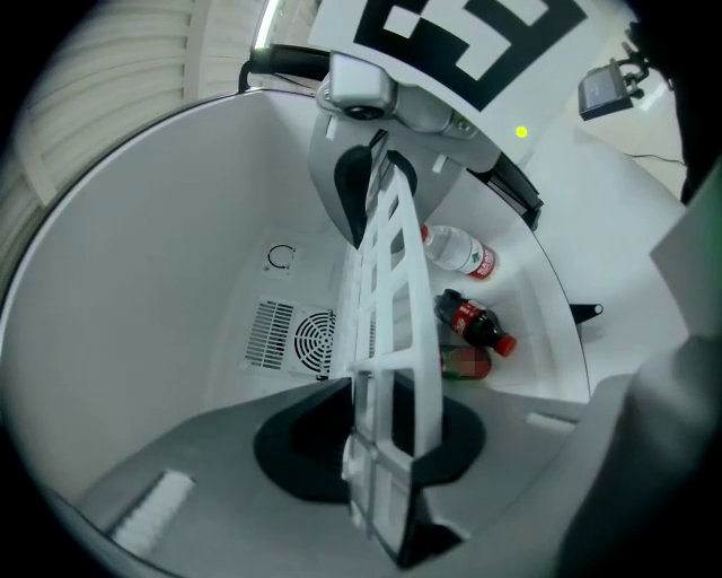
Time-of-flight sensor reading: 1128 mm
Question: i need the depth for the spot at pixel (x=278, y=299)
Answer: That's 8.8 inches.

Question: Work out which of the cola bottle at (x=473, y=322) and the spot at pixel (x=359, y=239) is closer to the camera.
Answer: The spot at pixel (x=359, y=239), it seems.

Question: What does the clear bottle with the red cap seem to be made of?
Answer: Transparent plastic.

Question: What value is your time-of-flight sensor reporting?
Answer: My time-of-flight sensor is reporting 1128 mm.

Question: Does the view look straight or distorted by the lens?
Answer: Distorted, with a fisheye effect and dark corners.

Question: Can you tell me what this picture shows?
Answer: A white basket or grid-like rack is held between gripper jaws inside a white-walled container, with a few drinks lying at the bottom on the right.

